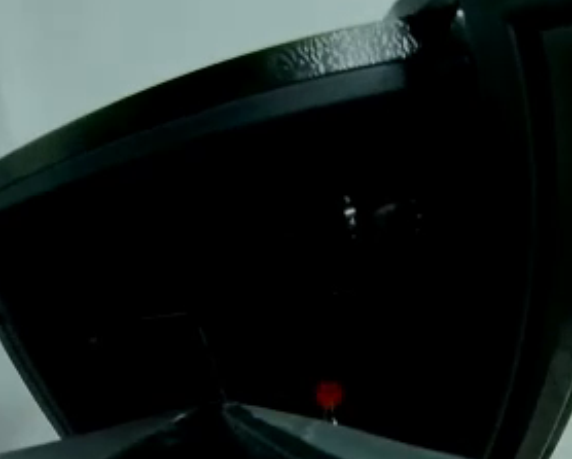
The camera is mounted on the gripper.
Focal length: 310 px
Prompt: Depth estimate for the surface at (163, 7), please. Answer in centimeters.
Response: 41.3 cm

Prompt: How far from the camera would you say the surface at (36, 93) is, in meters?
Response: 0.426 m

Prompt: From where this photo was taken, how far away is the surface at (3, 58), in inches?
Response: 15.7 in

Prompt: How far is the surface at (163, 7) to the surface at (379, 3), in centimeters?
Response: 32.9 cm

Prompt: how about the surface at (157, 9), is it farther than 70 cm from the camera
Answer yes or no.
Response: no

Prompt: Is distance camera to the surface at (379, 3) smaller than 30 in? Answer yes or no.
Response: yes

